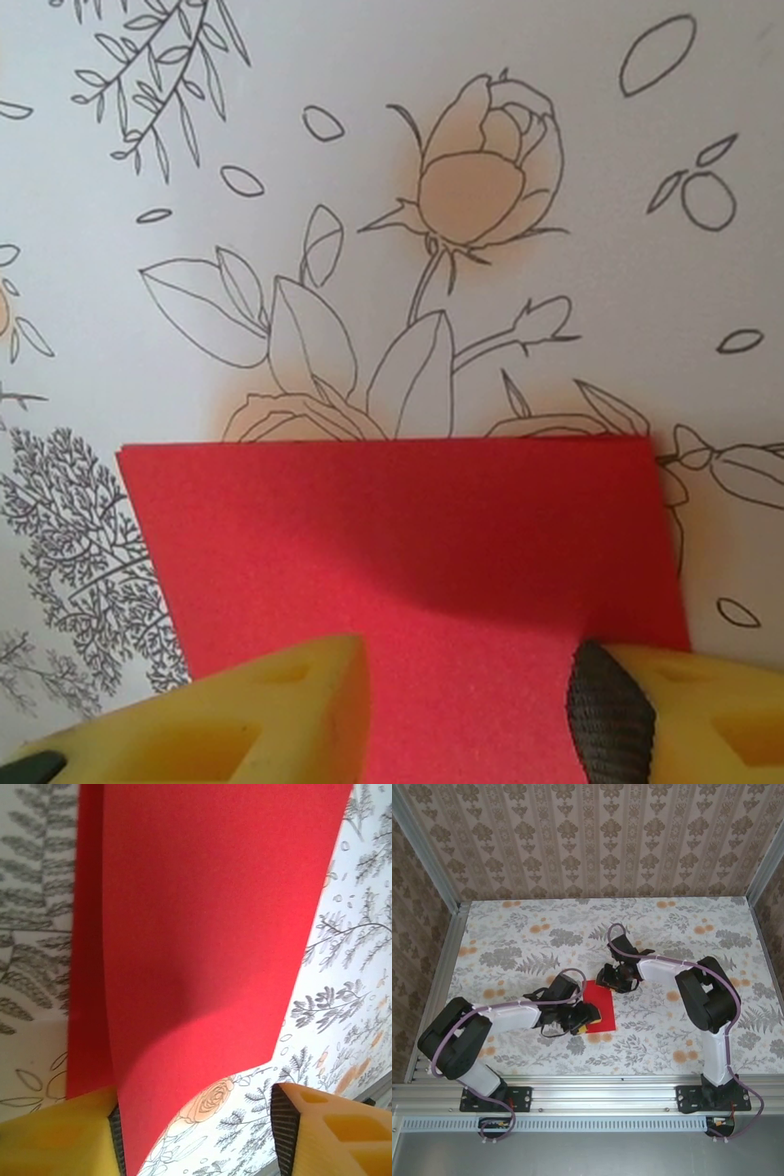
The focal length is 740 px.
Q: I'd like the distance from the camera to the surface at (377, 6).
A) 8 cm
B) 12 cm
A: A)
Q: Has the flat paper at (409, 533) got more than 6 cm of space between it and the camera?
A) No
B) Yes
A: B)
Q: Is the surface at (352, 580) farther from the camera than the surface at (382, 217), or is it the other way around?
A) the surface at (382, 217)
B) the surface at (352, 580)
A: B)
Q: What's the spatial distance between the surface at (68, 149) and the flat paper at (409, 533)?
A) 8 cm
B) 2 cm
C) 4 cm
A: A)
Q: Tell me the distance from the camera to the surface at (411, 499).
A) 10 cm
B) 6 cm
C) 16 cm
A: A)
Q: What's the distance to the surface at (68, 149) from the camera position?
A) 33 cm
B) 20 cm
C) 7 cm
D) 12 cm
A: D)
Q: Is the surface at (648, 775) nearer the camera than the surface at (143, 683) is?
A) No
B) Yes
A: B)
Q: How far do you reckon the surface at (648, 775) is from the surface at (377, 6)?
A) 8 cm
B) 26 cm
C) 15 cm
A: A)
